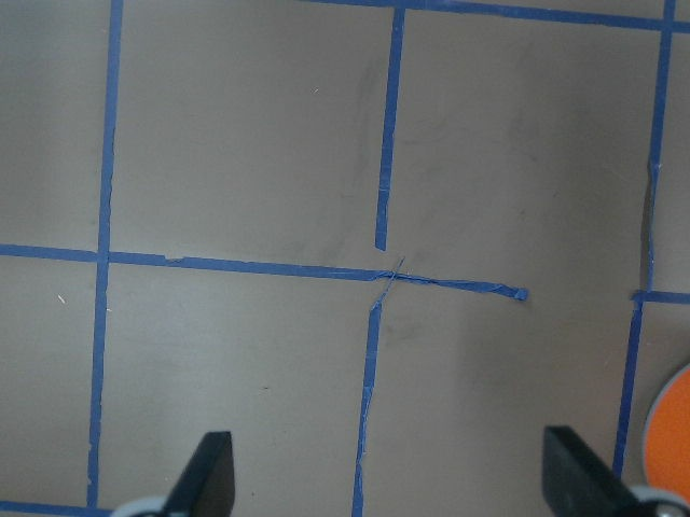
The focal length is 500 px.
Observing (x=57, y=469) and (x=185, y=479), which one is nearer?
(x=185, y=479)

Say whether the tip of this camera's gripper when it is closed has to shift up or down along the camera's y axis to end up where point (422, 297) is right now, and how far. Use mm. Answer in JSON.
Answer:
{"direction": "up", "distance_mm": 24}

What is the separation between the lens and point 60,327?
1.462 ft

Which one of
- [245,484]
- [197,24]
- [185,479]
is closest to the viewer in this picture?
[185,479]

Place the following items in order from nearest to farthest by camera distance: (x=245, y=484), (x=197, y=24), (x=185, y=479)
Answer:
1. (x=185, y=479)
2. (x=197, y=24)
3. (x=245, y=484)

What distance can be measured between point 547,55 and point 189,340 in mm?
403

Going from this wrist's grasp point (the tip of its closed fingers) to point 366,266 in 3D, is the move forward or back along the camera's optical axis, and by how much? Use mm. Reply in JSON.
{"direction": "forward", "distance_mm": 286}

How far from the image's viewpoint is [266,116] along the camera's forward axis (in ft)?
1.43

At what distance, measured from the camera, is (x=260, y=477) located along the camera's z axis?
45.7 centimetres

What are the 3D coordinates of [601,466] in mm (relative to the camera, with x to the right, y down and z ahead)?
(61, 49, 119)

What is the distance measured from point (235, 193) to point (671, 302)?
0.40 m

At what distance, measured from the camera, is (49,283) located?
1.453 ft

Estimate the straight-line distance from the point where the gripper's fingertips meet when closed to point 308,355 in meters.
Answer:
0.29

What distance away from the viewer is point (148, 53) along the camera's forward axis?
0.43m

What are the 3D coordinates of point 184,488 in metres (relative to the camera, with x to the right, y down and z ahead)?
(-0.037, 0.052, 0.114)

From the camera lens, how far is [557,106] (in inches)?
17.26

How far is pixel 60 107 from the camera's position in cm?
43.3

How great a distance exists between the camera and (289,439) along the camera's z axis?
1.495 feet

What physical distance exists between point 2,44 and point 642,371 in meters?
0.64

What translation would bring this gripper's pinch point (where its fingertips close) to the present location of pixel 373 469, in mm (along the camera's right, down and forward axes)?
(13, 134, 298)

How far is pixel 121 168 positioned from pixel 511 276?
35.7 cm

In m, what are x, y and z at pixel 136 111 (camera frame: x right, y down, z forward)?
(-0.182, -0.129, 0.434)

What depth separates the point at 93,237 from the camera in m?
0.44

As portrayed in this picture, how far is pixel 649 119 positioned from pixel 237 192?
1.210ft

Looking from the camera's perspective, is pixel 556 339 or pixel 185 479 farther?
pixel 556 339

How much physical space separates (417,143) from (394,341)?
0.18 meters
